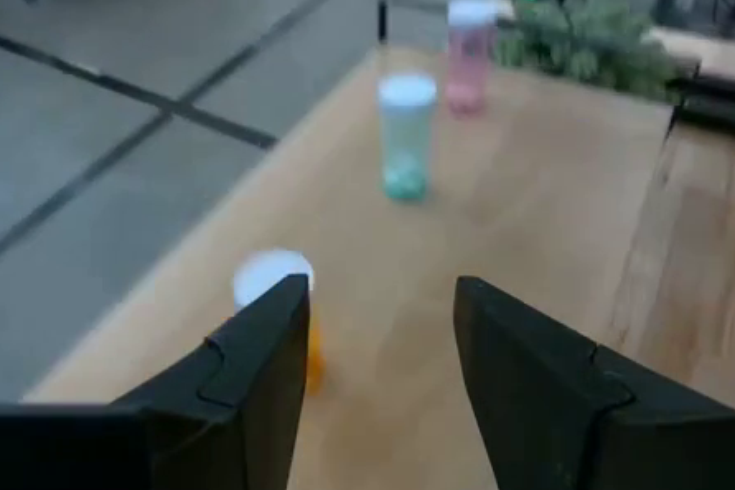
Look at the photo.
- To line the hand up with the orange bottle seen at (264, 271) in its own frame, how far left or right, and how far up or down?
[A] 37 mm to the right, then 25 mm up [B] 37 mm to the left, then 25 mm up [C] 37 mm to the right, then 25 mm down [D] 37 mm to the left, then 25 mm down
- D
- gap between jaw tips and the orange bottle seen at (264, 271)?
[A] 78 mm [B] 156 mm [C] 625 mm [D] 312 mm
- A
